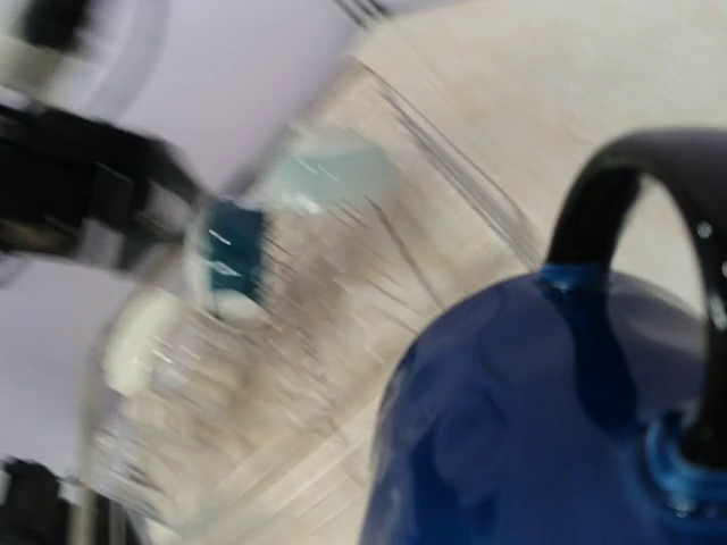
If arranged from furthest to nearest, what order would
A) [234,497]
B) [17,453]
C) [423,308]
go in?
[17,453] > [234,497] > [423,308]

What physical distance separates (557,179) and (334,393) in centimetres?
23.7

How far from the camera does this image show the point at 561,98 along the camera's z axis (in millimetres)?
450

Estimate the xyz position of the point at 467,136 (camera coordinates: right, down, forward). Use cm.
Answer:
(9.9, -12.3, 51.3)

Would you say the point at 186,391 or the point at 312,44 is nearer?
the point at 186,391

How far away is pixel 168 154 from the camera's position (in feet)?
0.763

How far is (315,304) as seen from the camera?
54.1 cm

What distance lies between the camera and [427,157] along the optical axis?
1.765 ft

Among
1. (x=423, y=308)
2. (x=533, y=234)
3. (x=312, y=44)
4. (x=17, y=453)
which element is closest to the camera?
(x=533, y=234)

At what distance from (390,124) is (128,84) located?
1.146 ft

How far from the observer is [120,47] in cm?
68.4

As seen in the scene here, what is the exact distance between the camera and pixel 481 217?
446 mm

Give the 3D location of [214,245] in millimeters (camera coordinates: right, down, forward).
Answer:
(-113, -21, 449)

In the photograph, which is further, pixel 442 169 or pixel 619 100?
pixel 442 169

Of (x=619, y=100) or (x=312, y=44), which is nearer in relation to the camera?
(x=619, y=100)

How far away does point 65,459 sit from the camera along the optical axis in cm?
73.4

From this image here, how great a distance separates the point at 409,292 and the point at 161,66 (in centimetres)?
49.0

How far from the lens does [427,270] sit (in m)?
0.457

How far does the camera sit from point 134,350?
49.7 cm

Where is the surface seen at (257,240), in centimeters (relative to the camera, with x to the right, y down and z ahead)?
(-7.9, -2.6, 44.9)

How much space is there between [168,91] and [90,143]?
54.6cm

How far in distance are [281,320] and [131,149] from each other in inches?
13.50

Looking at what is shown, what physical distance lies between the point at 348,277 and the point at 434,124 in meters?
0.177
